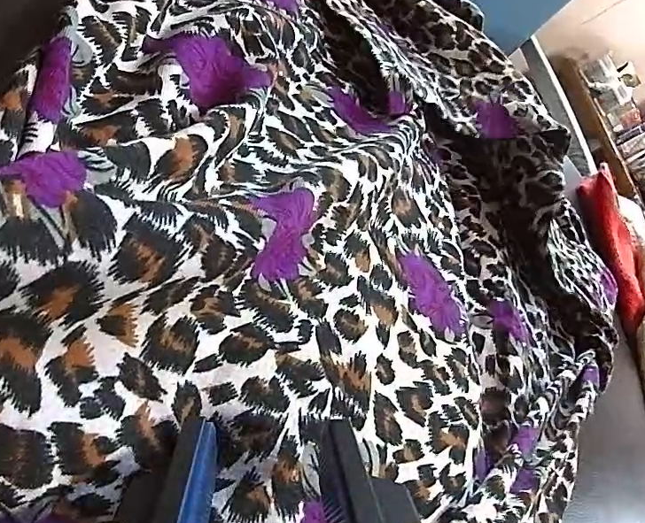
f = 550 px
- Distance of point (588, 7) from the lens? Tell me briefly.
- About 1.416 m from the camera.
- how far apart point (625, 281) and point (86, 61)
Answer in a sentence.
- They're about 0.646 m apart.
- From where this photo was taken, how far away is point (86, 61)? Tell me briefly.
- Looks like 0.139 m.
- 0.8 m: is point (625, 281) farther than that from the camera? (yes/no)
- No
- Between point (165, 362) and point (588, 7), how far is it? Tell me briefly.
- Roughly 1.760 m in a straight line.
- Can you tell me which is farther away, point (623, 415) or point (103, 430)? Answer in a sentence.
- I think point (623, 415).
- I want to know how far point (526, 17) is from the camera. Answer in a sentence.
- That's 1.147 m.
